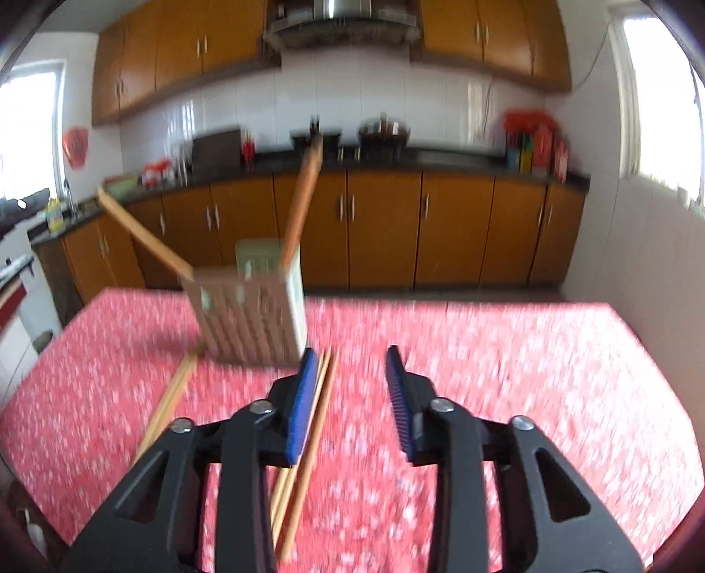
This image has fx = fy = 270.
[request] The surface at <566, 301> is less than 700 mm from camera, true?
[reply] no
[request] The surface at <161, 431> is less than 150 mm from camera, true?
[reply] no
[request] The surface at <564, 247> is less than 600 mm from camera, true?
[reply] no
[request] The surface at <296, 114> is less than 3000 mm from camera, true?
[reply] yes
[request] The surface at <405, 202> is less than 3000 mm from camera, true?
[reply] yes
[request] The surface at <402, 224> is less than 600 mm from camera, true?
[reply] no
